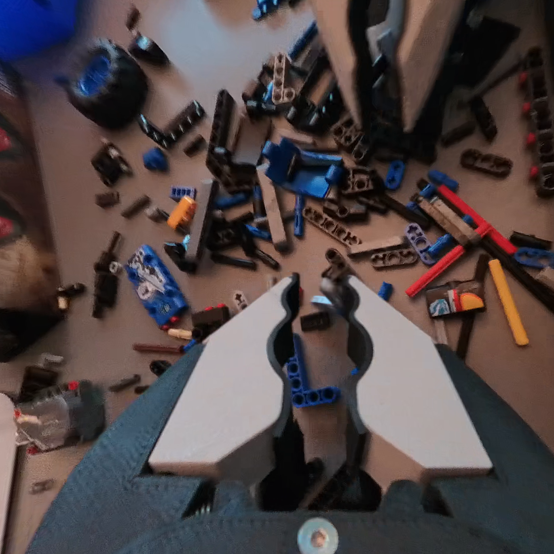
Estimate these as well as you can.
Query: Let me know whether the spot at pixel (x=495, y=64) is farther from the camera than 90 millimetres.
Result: Yes.
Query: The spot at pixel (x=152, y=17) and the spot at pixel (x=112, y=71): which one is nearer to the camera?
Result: spot at pixel (x=112, y=71)
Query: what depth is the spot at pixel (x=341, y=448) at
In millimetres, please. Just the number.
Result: 149
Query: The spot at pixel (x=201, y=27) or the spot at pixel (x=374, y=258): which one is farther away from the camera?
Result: spot at pixel (x=201, y=27)
